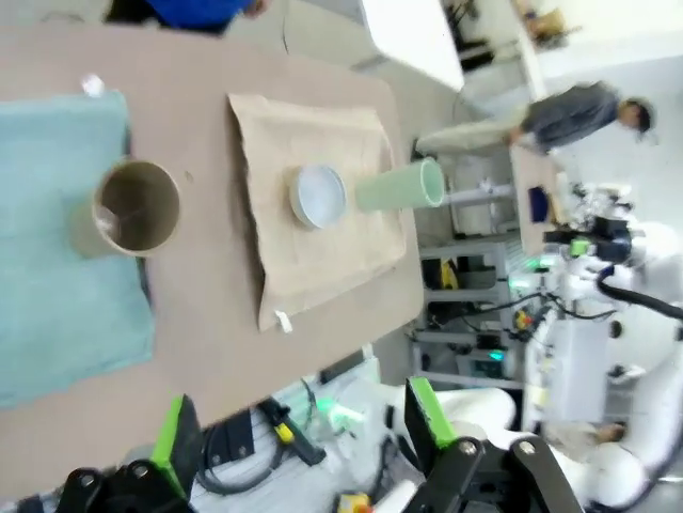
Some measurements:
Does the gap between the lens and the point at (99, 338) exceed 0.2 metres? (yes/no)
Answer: Yes.
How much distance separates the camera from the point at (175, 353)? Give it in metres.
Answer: Approximately 0.485 metres.
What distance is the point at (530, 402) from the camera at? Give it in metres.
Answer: Approximately 2.053 metres.
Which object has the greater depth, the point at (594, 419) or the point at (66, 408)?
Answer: The point at (594, 419).
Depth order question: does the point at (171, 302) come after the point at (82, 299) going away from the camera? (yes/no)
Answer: Yes.
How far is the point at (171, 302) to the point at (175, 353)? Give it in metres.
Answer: Approximately 0.068 metres.
